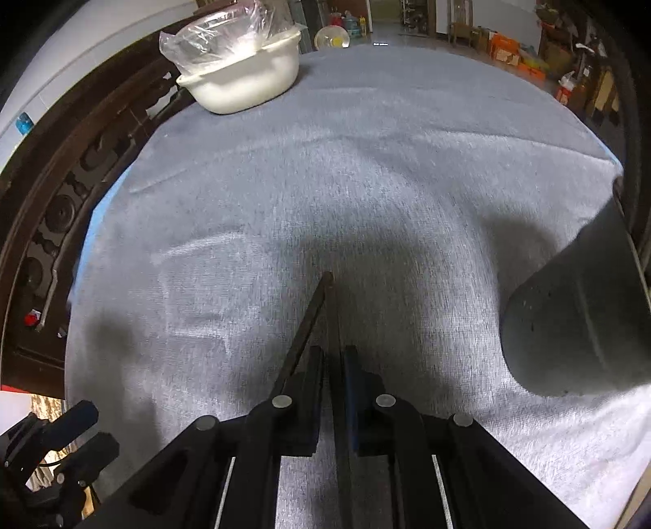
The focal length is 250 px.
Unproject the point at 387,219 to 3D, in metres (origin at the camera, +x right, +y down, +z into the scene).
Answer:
(0.037, -0.043, 0.151)

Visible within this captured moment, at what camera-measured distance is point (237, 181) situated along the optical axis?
7.41 inches

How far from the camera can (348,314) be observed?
0.131 m

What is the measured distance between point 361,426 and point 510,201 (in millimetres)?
182

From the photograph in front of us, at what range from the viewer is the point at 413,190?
0.157m

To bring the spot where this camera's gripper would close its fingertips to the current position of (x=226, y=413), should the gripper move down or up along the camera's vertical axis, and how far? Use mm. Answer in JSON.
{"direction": "down", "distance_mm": 34}

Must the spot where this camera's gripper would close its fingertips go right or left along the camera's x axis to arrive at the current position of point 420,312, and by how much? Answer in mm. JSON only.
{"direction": "right", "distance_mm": 48}

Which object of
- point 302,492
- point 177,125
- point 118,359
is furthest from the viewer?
point 177,125

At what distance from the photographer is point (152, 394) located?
127mm

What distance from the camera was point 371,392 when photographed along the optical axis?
0.084 meters

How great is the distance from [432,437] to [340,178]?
6.60 inches

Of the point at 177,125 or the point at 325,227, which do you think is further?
the point at 177,125

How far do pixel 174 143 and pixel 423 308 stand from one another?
357 mm

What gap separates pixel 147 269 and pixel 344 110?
0.241 meters

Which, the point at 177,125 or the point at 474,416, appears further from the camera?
the point at 177,125

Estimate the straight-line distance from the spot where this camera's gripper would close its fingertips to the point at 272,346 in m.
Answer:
0.032

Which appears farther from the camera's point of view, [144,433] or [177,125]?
[177,125]

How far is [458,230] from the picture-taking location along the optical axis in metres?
0.141

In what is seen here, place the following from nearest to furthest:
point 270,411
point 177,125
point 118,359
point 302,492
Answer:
point 270,411 < point 302,492 < point 118,359 < point 177,125

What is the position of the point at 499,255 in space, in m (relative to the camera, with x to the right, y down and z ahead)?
(0.108, -0.020, 0.130)

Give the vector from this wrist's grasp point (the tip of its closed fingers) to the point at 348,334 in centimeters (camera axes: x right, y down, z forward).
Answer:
(0.9, -1.2, -0.2)

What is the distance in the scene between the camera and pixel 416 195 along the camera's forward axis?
155 millimetres

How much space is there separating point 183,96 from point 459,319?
0.612m

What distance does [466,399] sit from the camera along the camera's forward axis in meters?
0.104

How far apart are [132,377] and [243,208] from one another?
15.4 cm

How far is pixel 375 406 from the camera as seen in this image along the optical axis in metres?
0.074

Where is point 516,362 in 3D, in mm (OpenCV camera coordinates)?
(97, 39, 98)
